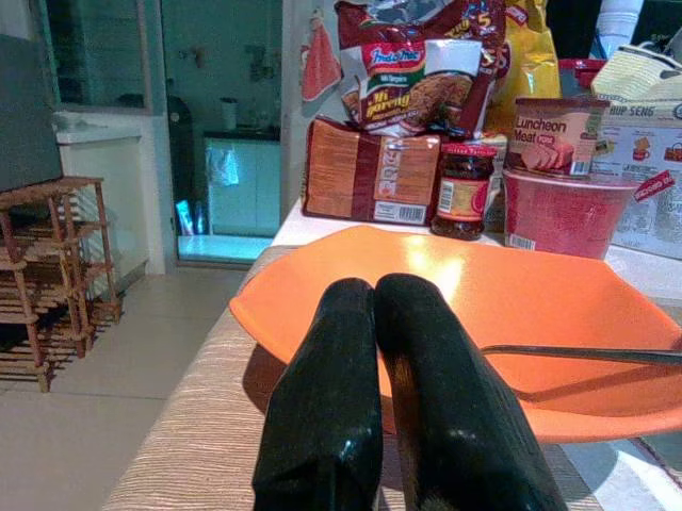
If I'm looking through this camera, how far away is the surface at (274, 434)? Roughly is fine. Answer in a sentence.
The surface at (274, 434) is at a depth of 61 mm.

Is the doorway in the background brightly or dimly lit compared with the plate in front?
More dimly lit

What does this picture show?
Black gripper fingers reach over an orange dish on a table, with packaged food behind it and a wooden rack and a doorway to the left.

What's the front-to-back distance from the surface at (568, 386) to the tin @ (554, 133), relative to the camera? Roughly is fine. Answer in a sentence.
From the camera, the tin @ (554, 133) is more distant than the surface at (568, 386) by 247 mm.

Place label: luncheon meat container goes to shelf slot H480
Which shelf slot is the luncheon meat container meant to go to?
H480

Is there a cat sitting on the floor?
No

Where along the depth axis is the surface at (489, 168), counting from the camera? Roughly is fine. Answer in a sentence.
By my estimate, the surface at (489, 168) is 491 mm from the camera.

